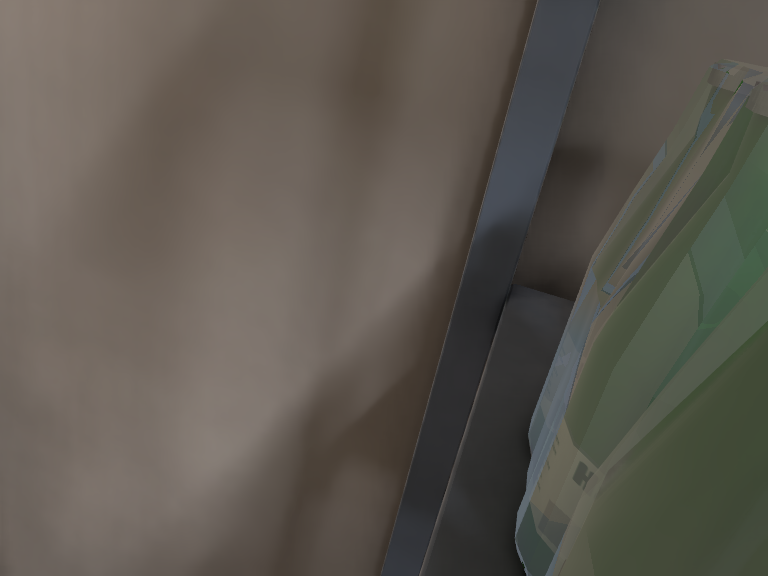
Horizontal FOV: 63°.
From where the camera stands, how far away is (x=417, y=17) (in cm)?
38.9

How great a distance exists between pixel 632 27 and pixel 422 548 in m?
0.389

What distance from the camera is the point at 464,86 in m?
0.396

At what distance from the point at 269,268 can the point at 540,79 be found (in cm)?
25.6

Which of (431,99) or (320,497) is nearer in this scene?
(431,99)

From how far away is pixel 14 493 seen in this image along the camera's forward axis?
72.0cm

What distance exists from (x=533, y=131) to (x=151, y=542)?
1.950 feet

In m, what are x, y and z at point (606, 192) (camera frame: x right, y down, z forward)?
(0.140, -0.060, 0.396)

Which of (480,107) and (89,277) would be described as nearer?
(480,107)

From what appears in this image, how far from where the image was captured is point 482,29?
1.247 feet

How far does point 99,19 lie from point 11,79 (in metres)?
0.103

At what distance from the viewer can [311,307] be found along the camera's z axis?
1.630 ft

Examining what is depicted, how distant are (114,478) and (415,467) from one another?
1.208ft

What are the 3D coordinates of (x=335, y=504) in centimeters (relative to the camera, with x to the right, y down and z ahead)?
(-4.4, 19.8, 57.4)

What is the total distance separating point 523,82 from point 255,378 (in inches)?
13.25

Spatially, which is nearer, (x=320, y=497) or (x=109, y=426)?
(x=320, y=497)

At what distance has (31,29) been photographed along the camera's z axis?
474 mm

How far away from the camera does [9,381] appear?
0.644 metres

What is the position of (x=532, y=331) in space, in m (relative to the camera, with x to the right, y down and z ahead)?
(0.083, 0.024, 0.351)

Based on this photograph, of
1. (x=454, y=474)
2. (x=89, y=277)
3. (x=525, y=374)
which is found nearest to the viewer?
(x=454, y=474)

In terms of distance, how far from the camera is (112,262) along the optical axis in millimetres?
540

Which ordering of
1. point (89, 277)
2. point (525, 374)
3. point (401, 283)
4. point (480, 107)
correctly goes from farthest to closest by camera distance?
point (89, 277), point (401, 283), point (480, 107), point (525, 374)

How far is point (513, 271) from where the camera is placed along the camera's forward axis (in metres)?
0.377
